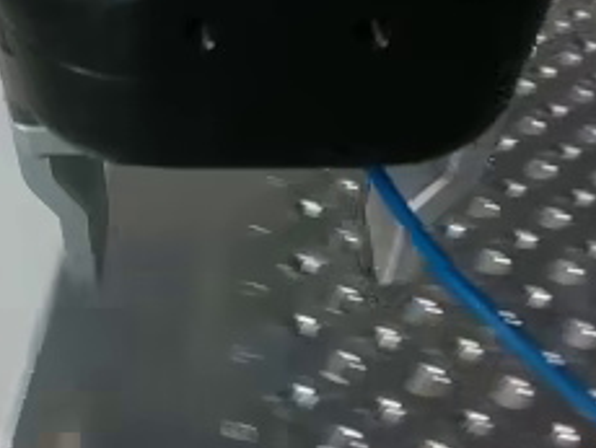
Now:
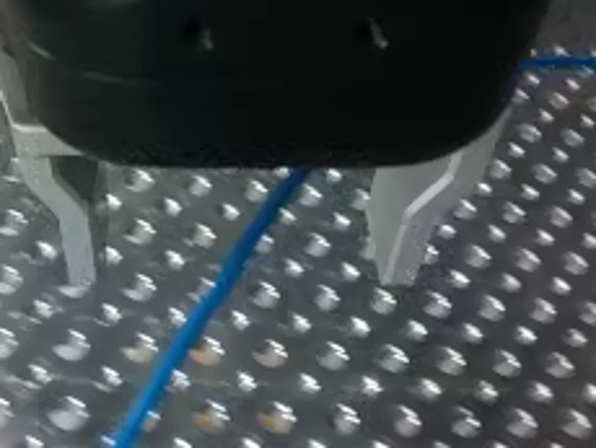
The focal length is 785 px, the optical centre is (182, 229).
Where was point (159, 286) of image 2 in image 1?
[569, 219]
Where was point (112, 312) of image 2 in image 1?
[523, 238]
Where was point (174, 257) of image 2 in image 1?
[580, 196]
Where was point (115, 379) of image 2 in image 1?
[540, 297]
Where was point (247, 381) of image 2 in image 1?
out of view
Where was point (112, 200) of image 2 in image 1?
[505, 141]
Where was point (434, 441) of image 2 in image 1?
out of view
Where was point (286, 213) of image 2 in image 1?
out of view
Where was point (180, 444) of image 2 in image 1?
out of view
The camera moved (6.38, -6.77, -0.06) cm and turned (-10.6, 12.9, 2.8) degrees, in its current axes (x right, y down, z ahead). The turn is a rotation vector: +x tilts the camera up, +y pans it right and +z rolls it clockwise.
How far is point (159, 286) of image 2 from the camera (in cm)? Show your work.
Same point in image 1: (569, 219)
Lens distortion: small
Without the rotation = (569, 219) rotated by (10.6, -12.9, -2.8) degrees = (369, 64)
Shift in y = 64 - 286 = -222 px
Pixels from centre = 64 - 229 = -165 px
Depth = (focal length * move down - pixels from centre * move ahead) / shift = (785 * (-6.77) - (-165) * (-0.06)) / (-222) = (-5314.45 - 9.9) / (-222) = -5324.35 / (-222) = 24.0 cm
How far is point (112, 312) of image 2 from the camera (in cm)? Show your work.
Same point in image 1: (523, 238)
Lens distortion: small
Without the rotation = (523, 238) rotated by (10.6, -12.9, -2.8) degrees = (329, 83)
Shift in y = 83 - 312 = -229 px
Pixels from centre = 83 - 229 = -146 px
Depth = (focal length * move down - pixels from centre * move ahead) / shift = (785 * (-6.77) - (-146) * (-0.06)) / (-229) = (-5314.45 - 8.76) / (-229) = -5323.21 / (-229) = 23.2 cm
